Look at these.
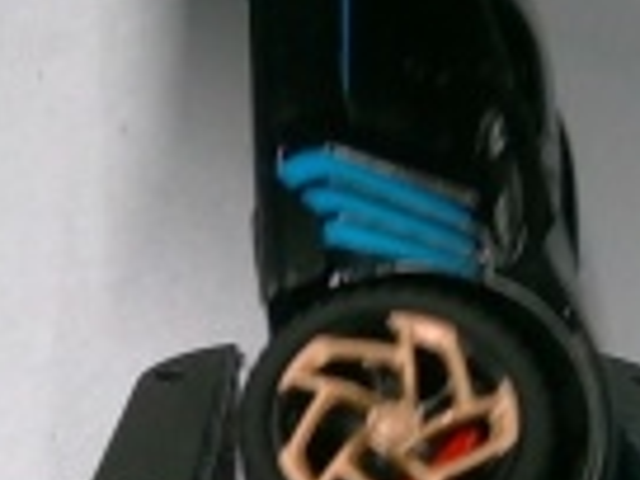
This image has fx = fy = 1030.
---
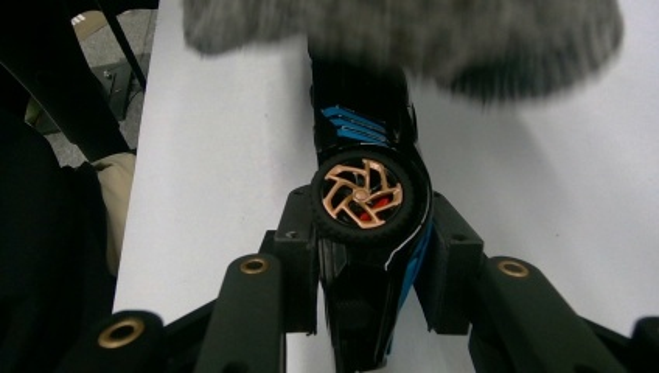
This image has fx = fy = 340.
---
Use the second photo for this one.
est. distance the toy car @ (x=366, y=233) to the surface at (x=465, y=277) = 2.3 cm
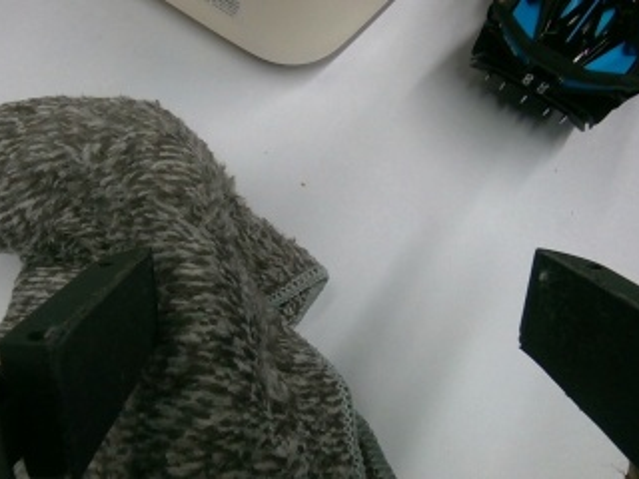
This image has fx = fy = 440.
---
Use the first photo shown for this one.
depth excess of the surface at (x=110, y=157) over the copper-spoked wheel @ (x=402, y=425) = 10.0 cm
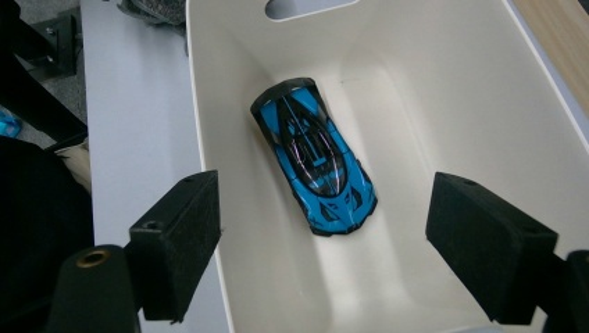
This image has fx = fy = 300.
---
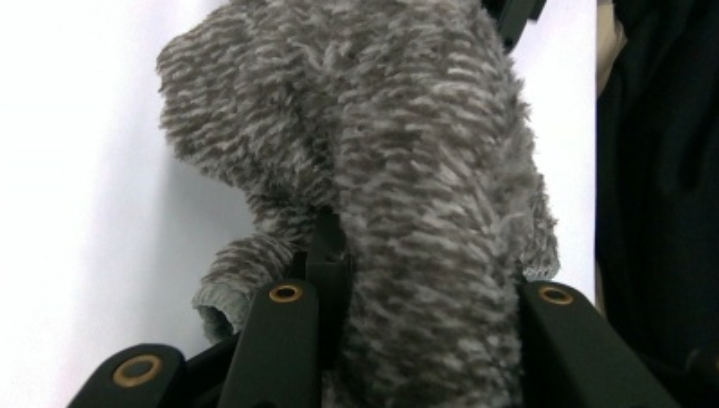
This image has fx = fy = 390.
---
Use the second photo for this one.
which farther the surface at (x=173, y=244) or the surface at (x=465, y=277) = The surface at (x=173, y=244)
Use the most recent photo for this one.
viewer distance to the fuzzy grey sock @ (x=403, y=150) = 6.9 cm
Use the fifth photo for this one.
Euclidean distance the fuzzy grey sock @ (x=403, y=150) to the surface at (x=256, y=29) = 4.7 cm
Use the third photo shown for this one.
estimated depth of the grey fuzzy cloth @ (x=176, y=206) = 10.1 cm
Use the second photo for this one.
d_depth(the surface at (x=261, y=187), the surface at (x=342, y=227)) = 7.8 cm
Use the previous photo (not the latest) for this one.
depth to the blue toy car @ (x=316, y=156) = 27.1 cm
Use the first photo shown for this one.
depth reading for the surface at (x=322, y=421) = 7.7 cm
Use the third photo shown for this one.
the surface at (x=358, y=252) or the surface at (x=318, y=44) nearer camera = The surface at (x=358, y=252)
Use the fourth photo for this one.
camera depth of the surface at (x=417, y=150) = 29.6 cm
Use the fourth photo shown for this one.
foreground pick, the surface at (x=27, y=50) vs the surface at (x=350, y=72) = The surface at (x=350, y=72)
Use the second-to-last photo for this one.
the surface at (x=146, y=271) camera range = 6.7 cm
